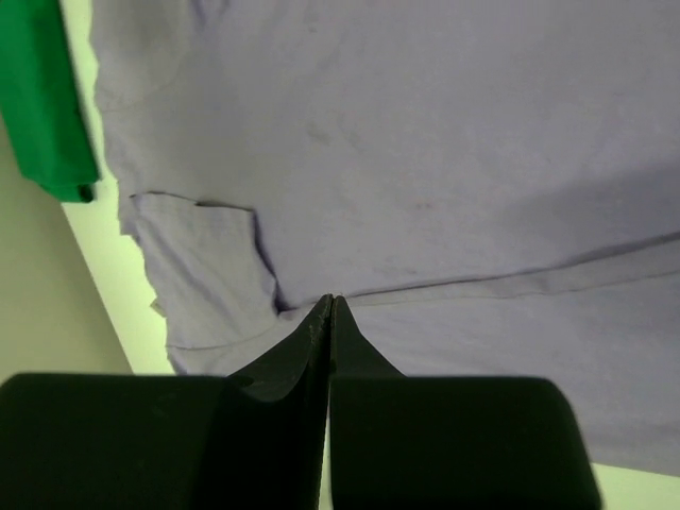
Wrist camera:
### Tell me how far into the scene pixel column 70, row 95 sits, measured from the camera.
Estimated at 46.3 cm.

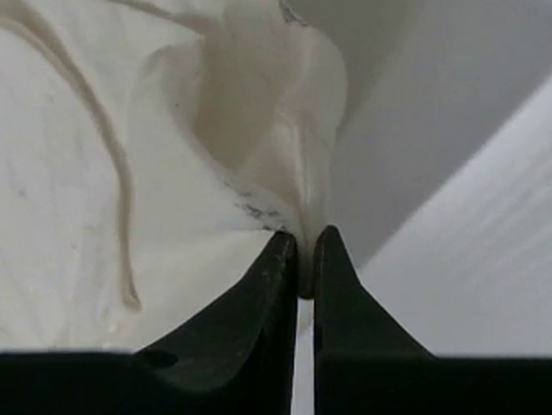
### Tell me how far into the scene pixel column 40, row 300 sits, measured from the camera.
Estimated at 41.7 cm.

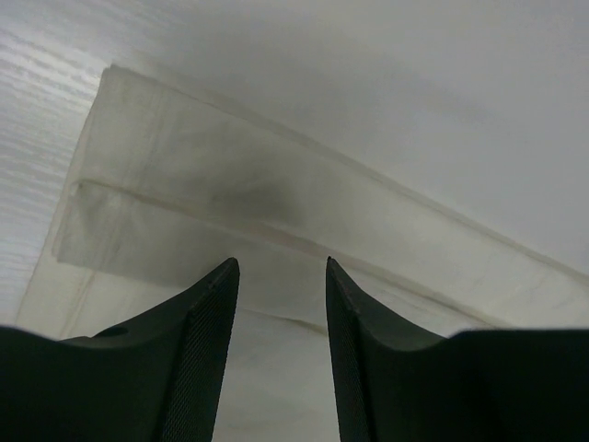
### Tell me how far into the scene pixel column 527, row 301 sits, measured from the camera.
Estimated at 23.4 cm.

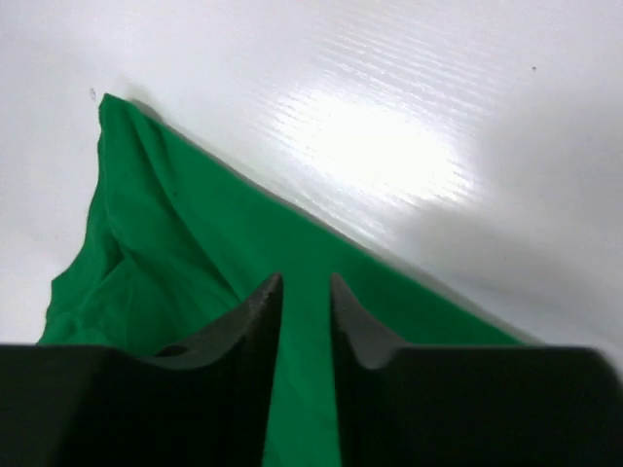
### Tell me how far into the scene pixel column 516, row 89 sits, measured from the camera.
Estimated at 16.0 cm.

